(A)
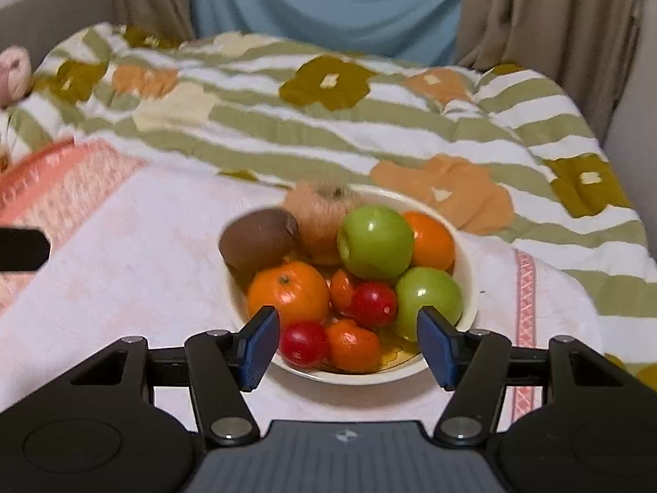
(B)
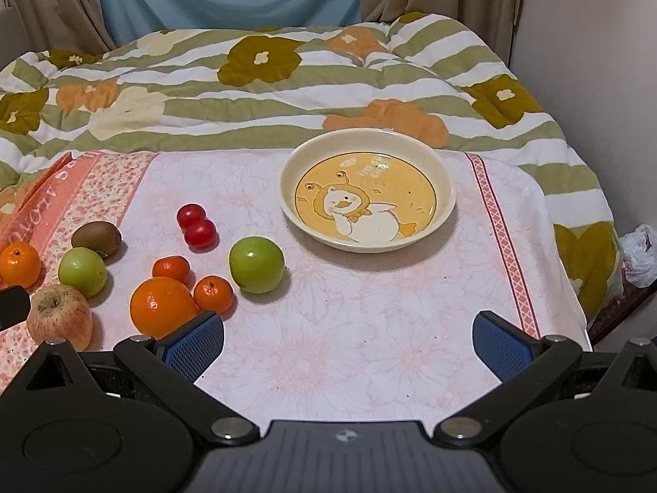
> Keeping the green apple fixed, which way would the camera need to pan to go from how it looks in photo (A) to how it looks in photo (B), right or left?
Right
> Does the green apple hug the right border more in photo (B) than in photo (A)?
No
